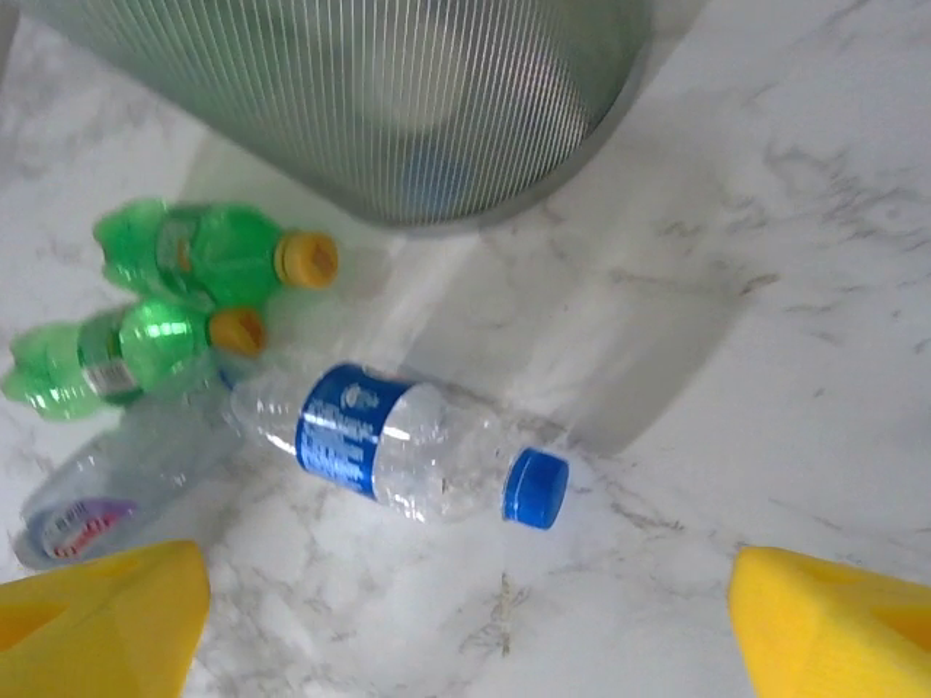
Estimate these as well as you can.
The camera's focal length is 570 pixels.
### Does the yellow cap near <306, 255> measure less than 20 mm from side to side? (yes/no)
No

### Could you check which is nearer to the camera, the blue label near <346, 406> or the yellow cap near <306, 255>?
blue label

